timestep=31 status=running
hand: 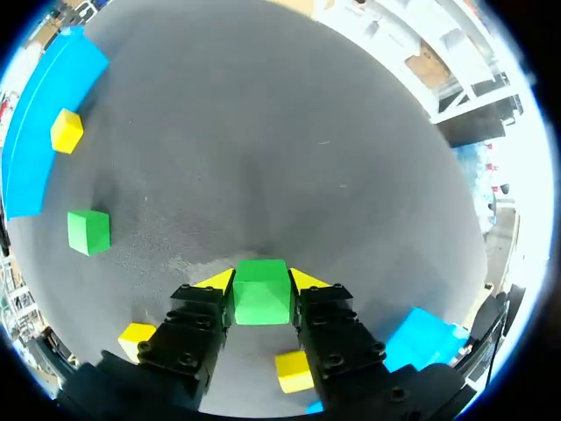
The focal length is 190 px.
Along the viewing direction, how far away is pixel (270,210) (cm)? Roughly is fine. About 12 cm from the camera.
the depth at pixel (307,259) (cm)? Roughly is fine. That's 12 cm.
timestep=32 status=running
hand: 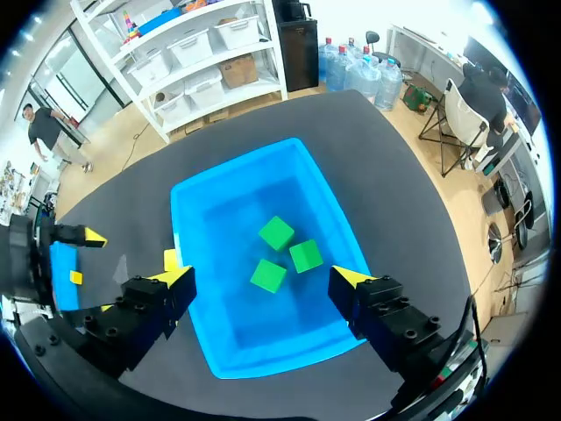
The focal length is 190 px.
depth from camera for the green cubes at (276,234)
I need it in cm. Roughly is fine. Depth: 20 cm.
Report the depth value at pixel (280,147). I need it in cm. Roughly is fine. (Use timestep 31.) That's 12 cm.
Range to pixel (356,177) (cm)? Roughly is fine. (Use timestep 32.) Looks like 25 cm.
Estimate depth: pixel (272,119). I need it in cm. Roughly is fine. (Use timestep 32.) That's 33 cm.
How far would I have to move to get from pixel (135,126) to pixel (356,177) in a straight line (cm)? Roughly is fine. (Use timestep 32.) Best guess: 256 cm.
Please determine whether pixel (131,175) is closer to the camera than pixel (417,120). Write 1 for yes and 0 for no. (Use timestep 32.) 1
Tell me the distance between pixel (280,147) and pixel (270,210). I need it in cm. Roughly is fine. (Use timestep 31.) Approximately 4 cm.
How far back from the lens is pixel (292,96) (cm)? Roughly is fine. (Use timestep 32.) Approximately 141 cm.
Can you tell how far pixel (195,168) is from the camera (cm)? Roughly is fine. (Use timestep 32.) Estimated at 31 cm.
